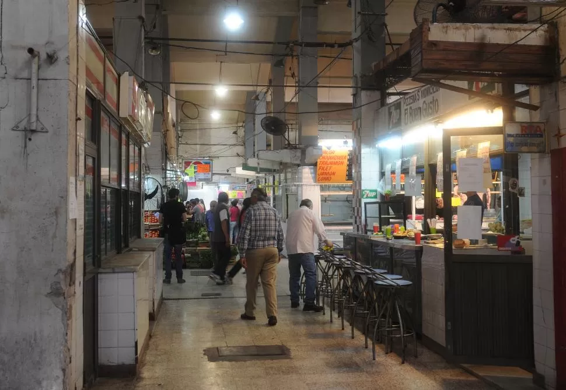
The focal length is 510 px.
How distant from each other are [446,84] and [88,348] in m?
4.23

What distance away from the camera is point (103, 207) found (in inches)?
221

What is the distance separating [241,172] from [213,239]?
13.2 metres

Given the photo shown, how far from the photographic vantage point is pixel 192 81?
958 inches

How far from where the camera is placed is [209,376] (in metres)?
5.15

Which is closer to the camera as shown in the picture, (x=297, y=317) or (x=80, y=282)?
(x=80, y=282)

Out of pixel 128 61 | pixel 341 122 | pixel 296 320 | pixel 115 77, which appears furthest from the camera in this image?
pixel 341 122

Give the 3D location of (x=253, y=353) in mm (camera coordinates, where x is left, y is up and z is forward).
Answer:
(342, -1843, 5930)

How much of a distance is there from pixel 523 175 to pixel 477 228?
1.02 metres

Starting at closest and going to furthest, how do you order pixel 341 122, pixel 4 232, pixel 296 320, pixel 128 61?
pixel 4 232, pixel 296 320, pixel 128 61, pixel 341 122

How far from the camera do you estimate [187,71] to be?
920 inches

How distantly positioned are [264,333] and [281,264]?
8259 millimetres

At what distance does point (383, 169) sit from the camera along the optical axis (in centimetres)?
1109

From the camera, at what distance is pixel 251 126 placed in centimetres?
2647

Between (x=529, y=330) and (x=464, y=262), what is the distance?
0.93 metres

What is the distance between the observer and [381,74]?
10586 mm

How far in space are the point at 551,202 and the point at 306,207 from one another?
4.37 m

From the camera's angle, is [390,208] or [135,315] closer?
[135,315]

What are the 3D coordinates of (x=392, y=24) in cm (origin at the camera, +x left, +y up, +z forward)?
(-334, 519, 1551)

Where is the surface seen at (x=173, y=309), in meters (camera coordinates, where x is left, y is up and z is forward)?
(1.80, -1.89, 8.40)

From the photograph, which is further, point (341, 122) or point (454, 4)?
point (341, 122)

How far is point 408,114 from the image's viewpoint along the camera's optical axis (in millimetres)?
9305

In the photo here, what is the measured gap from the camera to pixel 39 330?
3.85 meters
